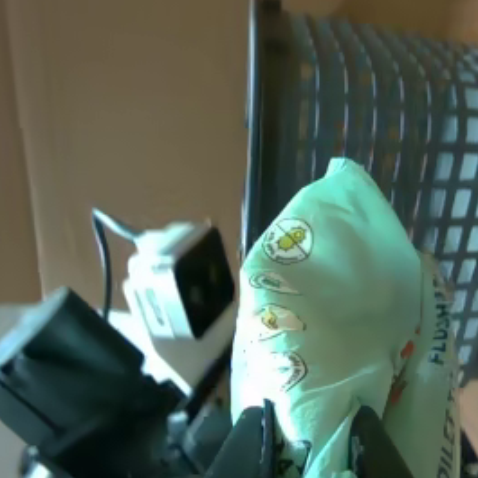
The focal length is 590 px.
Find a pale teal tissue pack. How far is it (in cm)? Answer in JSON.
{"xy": [345, 341], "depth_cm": 10.9}
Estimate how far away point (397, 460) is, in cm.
7.3
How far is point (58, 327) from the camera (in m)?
0.30
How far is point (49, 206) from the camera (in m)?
0.90
